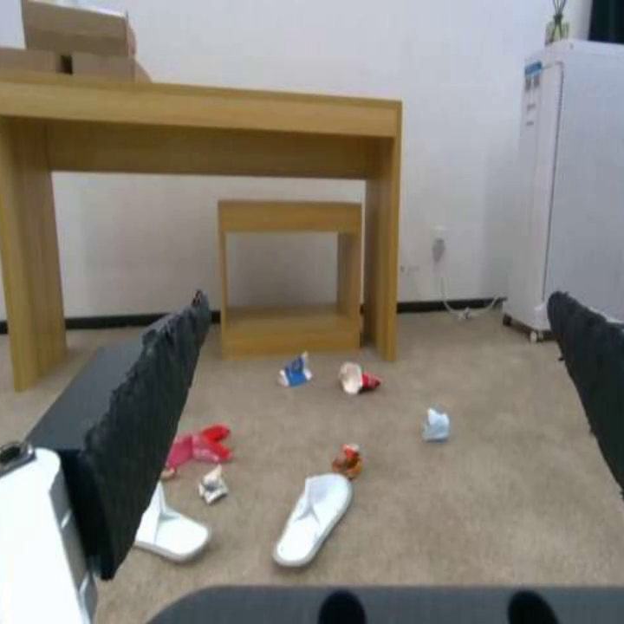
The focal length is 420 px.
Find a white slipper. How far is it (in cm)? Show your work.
Pixel: (325, 499)
Edges: (292, 566), (336, 474)
Size in pixels = sqrt((336 - 292)**2 + (566 - 474)**2) = 102 px
Physical size ~ 21.9 cm
Depth = focal length * physical size / size in pixels = 420 * 21.9 / 102 = 90.2 cm
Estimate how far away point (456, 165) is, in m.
2.335
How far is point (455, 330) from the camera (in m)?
2.114
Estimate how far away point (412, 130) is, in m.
2.249
